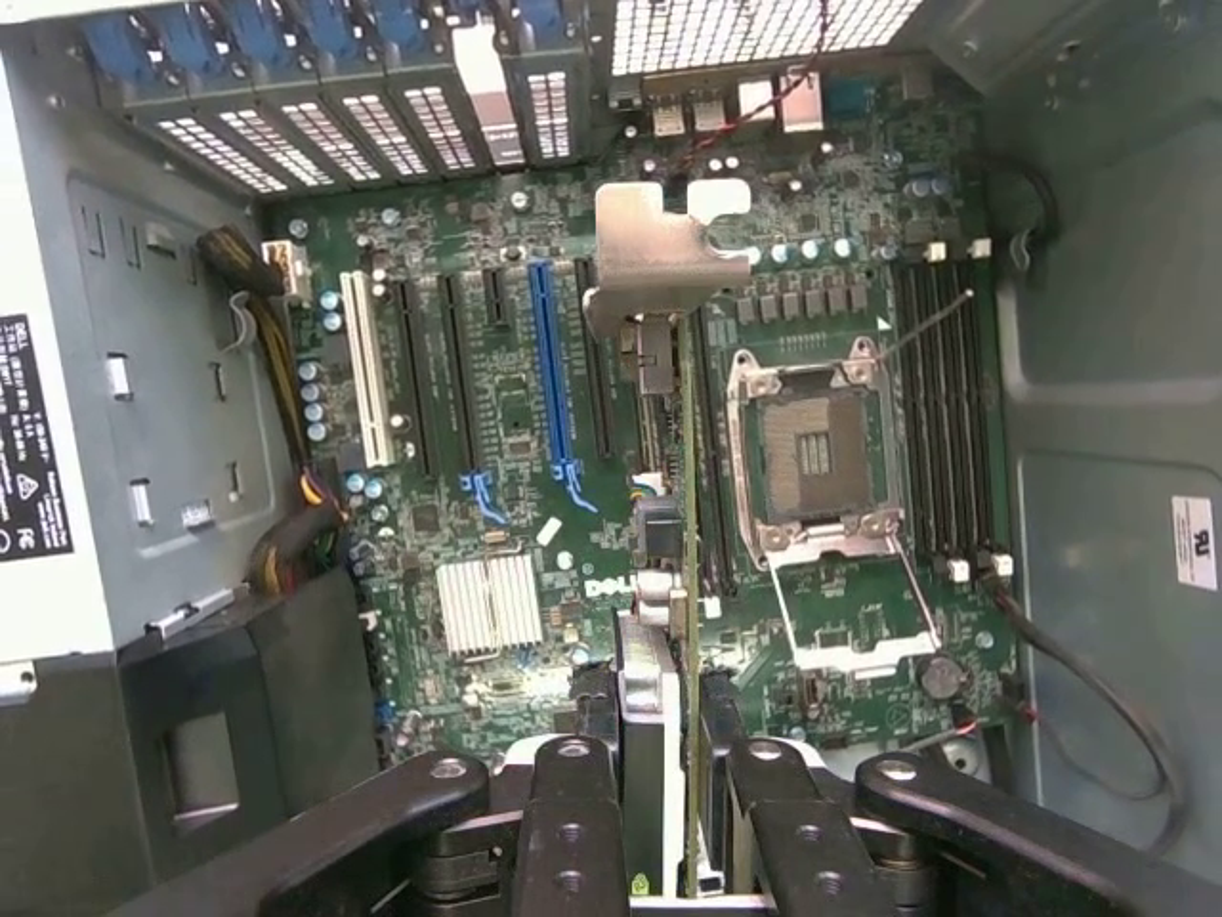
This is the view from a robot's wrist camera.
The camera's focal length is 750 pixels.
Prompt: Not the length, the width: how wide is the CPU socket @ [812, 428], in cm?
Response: Around 8 centimetres, I'd say.

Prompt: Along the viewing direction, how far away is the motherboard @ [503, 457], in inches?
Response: Around 14 inches.

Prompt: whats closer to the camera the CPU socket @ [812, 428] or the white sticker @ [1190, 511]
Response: Going with the white sticker.

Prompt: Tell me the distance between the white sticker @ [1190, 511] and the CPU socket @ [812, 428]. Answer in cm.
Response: The distance is about 14 centimetres.

